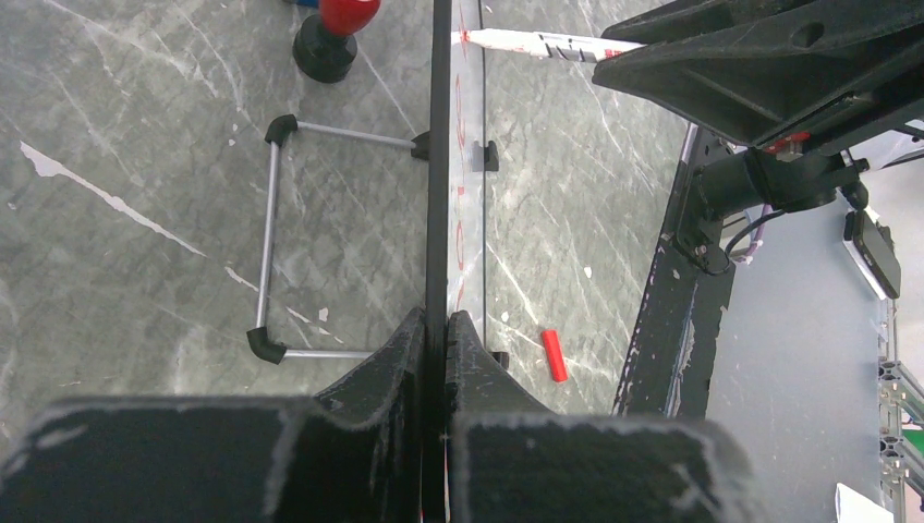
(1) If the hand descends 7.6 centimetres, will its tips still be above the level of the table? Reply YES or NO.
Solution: YES.
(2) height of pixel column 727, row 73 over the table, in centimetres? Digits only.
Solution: 21.3
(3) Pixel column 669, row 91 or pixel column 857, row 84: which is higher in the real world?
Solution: pixel column 857, row 84
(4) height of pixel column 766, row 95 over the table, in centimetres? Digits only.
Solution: 21.9
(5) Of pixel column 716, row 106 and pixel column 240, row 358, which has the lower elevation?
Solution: pixel column 240, row 358
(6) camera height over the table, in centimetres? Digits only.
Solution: 29.5
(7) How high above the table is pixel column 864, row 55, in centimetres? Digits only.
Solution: 25.2
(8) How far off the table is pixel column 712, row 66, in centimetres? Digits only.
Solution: 21.1
